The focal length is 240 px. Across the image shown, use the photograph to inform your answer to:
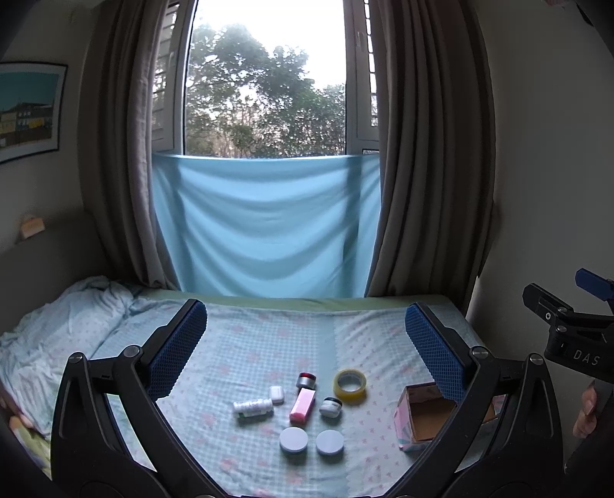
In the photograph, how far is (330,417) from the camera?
0.50 meters

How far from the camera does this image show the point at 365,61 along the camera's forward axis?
900 millimetres

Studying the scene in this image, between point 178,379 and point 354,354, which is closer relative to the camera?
point 178,379

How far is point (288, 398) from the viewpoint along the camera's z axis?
56.6cm

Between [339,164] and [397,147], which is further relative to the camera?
[339,164]

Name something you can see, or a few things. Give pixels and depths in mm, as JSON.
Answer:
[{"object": "pink box", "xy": [303, 404], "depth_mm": 515}, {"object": "bed", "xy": [269, 345], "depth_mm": 771}, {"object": "bottle", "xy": [251, 407], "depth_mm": 495}]

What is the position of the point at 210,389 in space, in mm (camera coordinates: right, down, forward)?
(-294, 469, 563)

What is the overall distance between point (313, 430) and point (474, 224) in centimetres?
103.0

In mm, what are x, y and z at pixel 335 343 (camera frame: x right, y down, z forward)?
(101, 385, 782)

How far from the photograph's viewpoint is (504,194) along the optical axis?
74.9 centimetres

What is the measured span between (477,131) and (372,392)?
108.9 cm

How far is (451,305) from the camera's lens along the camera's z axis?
91.1cm

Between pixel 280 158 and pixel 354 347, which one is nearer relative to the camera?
pixel 354 347

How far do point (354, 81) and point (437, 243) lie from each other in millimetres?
870

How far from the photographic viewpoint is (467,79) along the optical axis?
698 millimetres

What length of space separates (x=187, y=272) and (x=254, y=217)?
1.793ft

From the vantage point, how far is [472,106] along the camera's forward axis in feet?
2.41

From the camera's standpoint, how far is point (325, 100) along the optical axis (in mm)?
1017
